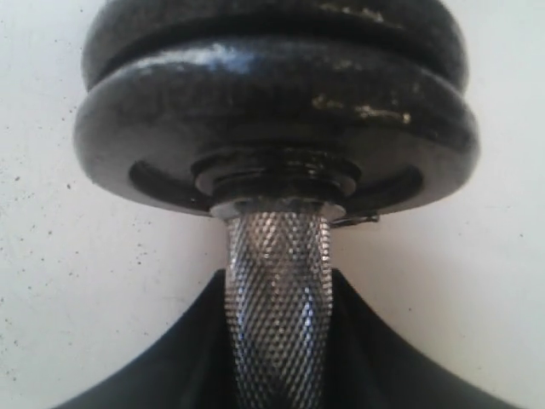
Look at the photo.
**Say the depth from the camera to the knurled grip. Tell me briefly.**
Its depth is about 80 millimeters.

